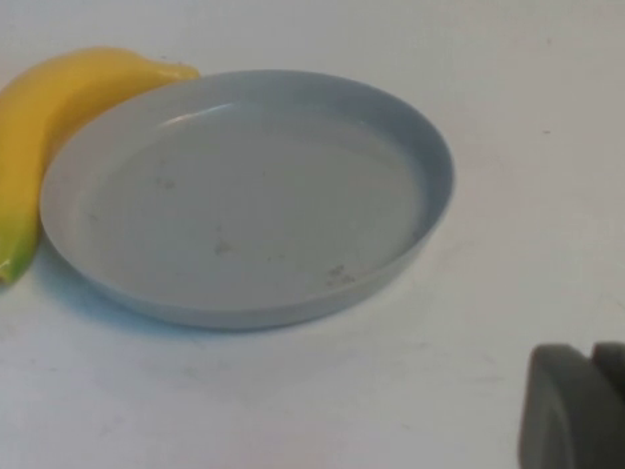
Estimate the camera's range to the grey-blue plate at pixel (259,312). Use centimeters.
It's roughly 29.8 cm from the lens.

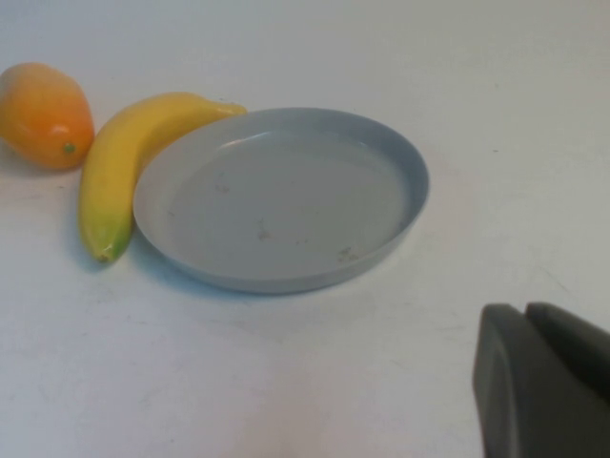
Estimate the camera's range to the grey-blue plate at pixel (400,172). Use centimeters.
It's roughly 38.0 cm from the lens.

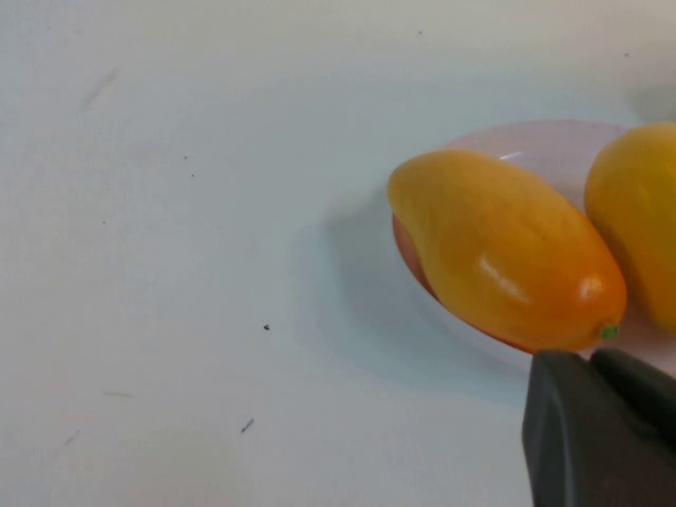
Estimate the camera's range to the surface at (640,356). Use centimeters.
It's roughly 26.3 cm from the lens.

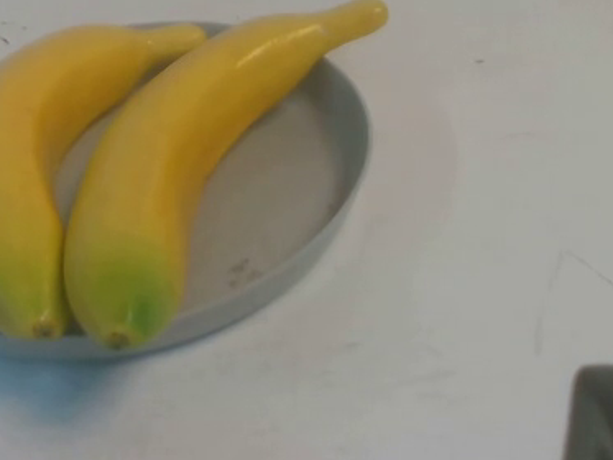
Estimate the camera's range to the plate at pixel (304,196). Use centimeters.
It's roughly 34.9 cm from the lens.

